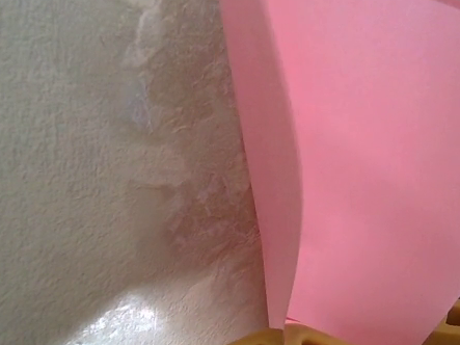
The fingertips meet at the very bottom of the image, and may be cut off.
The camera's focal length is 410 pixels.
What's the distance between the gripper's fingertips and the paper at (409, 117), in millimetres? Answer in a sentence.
The separation between the fingertips and the paper at (409, 117) measures 67 millimetres.
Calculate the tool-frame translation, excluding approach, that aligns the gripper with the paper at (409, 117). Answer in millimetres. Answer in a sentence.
The gripper should go 35 millimetres to the right and 43 millimetres up.
